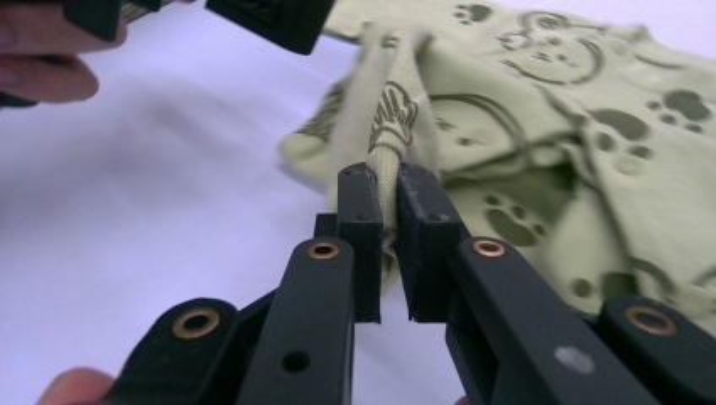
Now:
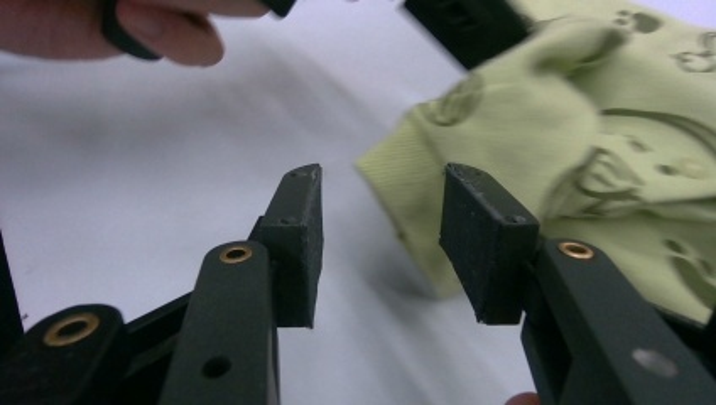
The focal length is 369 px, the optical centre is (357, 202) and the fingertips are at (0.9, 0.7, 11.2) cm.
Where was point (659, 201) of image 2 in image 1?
[459, 169]
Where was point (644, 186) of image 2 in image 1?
[444, 159]
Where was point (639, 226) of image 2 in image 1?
[464, 190]
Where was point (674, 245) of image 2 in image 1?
[492, 199]
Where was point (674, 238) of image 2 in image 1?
[493, 193]
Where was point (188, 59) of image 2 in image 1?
[60, 97]
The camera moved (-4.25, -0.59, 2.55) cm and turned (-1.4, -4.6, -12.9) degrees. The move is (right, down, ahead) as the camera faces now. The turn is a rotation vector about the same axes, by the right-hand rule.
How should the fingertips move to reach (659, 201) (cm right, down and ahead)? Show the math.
Same point in image 1: (459, 169)
Lens distortion: small
Corrected for the turn = (459, 169) rotated by (1.4, 4.6, 12.9) degrees = (498, 187)
Shift in x = 498 − 659 = -161 px
Pixels from centre = 498 − 357 = 141 px
Depth = (focal length × move right − pixels from centre × move ahead) / shift = (369 × (-4.25) − 141 × 2.55) / (-161) = (-1568.25 − 359.55) / (-161) = -1927.8 / (-161) = 12.0 cm
Right of the camera ≈ 10.0 cm
Down from the camera ≈ 0.0 cm
Offset = (right, down, depth) − fingertips = (10.0, 0.0, 12.0) − (0.9, 0.7, 11.2) = (9.1, -0.7, 0.8) cm
Between the fingers? no
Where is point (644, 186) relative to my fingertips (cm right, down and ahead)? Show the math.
Same point in image 1: (444, 159)
Lens distortion: small
Corrected for the turn = (444, 159) rotated by (1.4, 4.6, 12.9) degrees = (485, 173)
Shift in x = 485 − 644 = -159 px
Pixels from centre = 485 − 357 = 128 px
Depth = (focal length × move right − pixels from centre × move ahead) / shift = (369 × (-4.25) − 128 × 2.55) / (-159) = (-1568.25 − 326.4) / (-159) = -1894.65 / (-159) = 11.9 cm
Right of the camera = (x − centre x) × depth / focal length = (644 − 357) × 11.9 / 369 = 9.3 cm
Down from the camera = (y − centre y) × depth / focal length = (186 − 202) × 11.9 / 369 = -0.5 cm
Offset = (right, down, depth) − fingertips = (9.3, -0.5, 11.9) − (0.9, 0.7, 11.2) = (8.4, -1.2, 0.7) cm
Between the fingers? no
